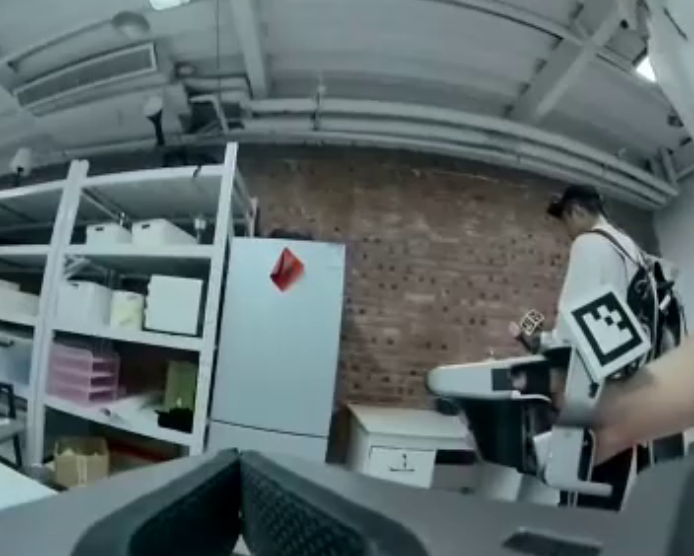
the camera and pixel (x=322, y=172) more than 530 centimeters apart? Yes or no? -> no
